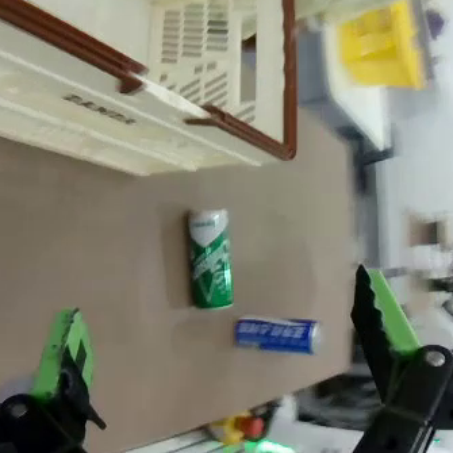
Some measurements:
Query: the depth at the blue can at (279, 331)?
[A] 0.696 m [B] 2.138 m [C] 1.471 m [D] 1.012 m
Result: [A] 0.696 m
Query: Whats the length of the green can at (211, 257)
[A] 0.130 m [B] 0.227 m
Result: [A] 0.130 m
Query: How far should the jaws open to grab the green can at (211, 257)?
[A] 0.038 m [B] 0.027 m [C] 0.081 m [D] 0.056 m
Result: [D] 0.056 m
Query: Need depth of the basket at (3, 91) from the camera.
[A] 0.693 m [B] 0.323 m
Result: [B] 0.323 m
